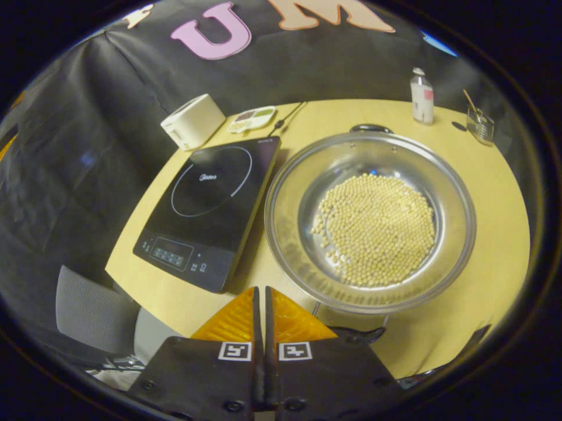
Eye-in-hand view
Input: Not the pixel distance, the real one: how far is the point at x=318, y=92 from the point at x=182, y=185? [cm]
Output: 54.1 centimeters
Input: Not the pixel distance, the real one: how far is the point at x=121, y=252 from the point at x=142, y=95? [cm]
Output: 66.8 centimeters
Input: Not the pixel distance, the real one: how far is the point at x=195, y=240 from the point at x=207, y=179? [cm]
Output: 14.5 centimeters
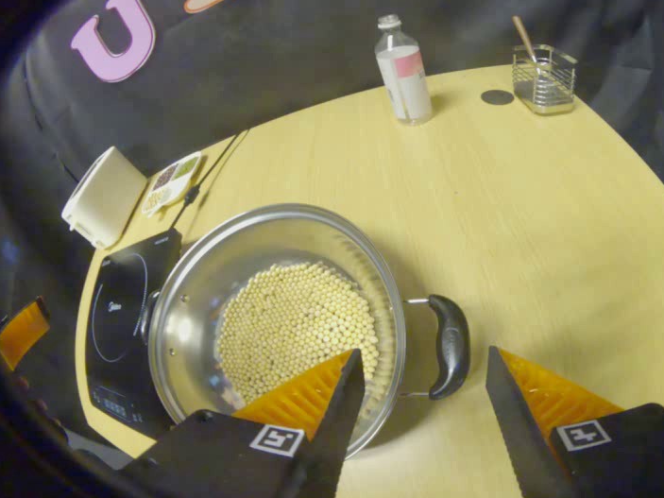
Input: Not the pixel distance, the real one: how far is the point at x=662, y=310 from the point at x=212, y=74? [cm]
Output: 80.1 centimeters
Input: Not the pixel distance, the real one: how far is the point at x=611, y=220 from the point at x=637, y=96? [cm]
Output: 51.2 centimeters
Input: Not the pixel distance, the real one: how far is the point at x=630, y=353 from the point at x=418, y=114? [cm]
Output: 43.4 centimeters
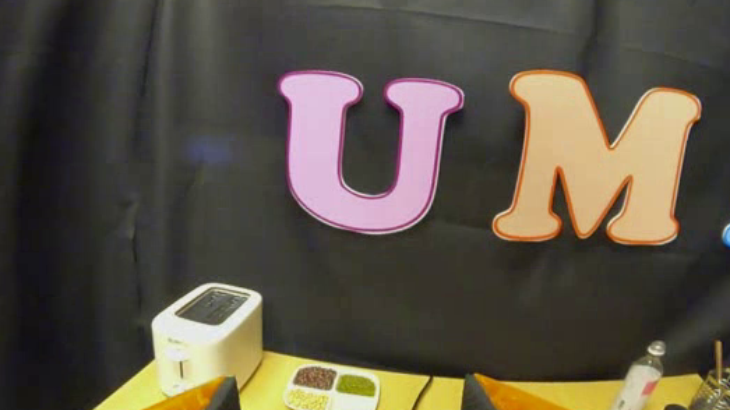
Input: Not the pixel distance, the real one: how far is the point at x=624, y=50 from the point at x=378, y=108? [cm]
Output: 41.6 centimeters
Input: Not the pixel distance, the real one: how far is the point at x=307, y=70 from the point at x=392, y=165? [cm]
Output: 23.0 centimeters
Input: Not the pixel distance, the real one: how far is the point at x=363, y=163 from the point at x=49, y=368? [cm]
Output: 73.1 centimeters
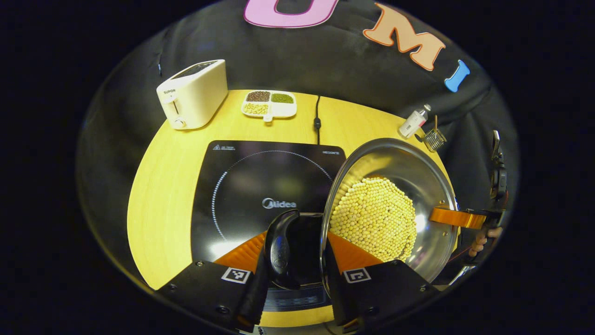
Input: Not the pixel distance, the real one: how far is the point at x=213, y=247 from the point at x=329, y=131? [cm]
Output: 38.4 centimeters
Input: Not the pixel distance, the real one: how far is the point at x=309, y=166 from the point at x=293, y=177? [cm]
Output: 3.8 centimeters
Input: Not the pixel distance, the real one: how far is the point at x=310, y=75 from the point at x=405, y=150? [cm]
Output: 42.2 centimeters
